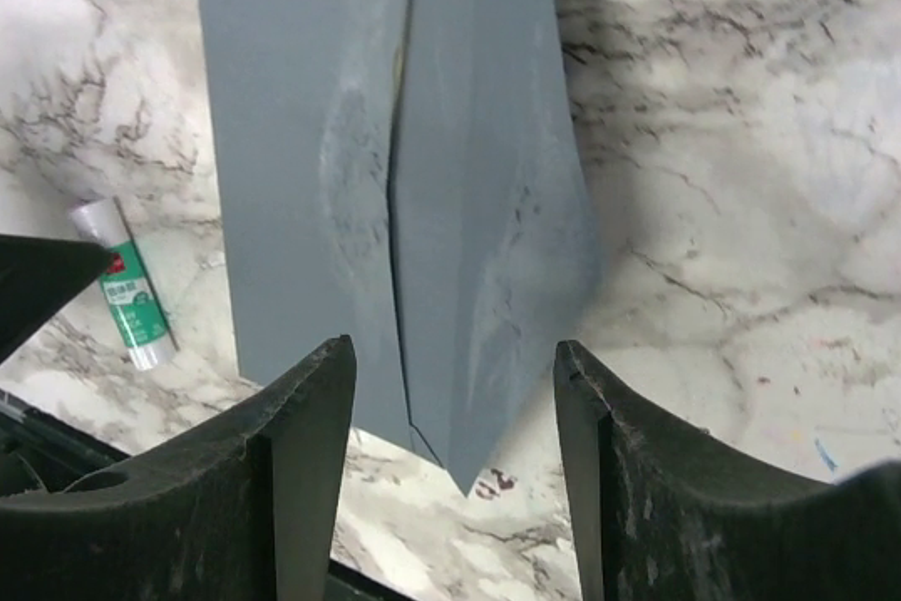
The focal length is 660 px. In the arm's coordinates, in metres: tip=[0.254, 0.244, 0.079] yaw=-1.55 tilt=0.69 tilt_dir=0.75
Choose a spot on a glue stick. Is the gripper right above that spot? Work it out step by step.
Glue stick: at (97, 220)
Going straight down, the gripper lands at: (524, 295)
Offset right in the image: about -0.215 m
Offset up in the image: about -0.011 m (measured in the arm's xy plane; from this camera angle, the point appears above the landing spot)
Image right, in the arm's axes = (cos(yaw), sin(yaw)) = (cos(-1.55), sin(-1.55)) = (0.021, -1.000)
Image up, in the arm's axes = (-sin(yaw), cos(yaw)) = (1.000, 0.021)
Move = offset right * image right + offset up * image up = -0.215 * (0.021, -1.000) + (-0.011) * (1.000, 0.021) = (-0.016, 0.215) m
New position = tip + move = (0.254, 0.244) + (-0.016, 0.215) = (0.238, 0.459) m
Length of the move = sqrt((-0.016)^2 + 0.215^2) = 0.216 m
Lined up (within 0.02 m)? 0.216 >= 0.02, so no
